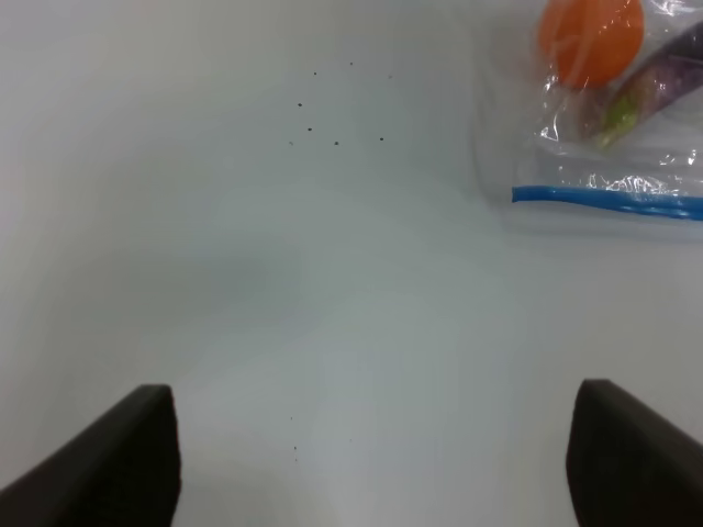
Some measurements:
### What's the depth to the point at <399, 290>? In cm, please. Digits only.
44.0

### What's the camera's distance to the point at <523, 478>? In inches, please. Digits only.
14.2

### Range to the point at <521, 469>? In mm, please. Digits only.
364

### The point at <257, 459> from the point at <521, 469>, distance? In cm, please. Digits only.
14.4

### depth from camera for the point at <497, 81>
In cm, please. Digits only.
54.1

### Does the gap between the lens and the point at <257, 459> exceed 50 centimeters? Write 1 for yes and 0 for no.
0

